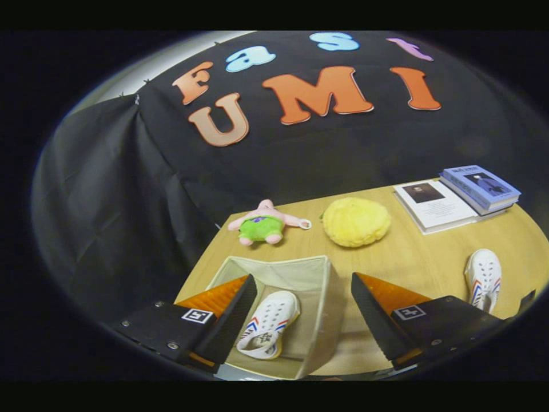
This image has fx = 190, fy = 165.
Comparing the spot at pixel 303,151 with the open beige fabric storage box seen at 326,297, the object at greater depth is the spot at pixel 303,151.
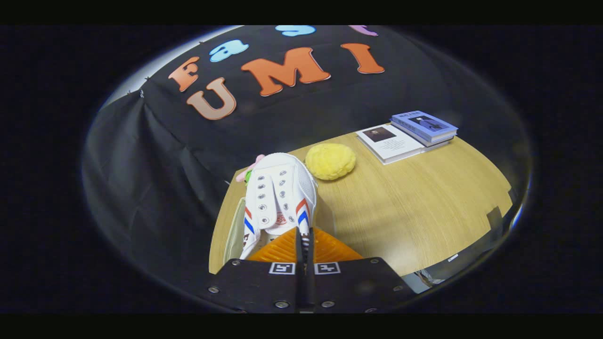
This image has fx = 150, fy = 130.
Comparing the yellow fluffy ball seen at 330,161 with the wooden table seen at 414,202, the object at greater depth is the yellow fluffy ball.
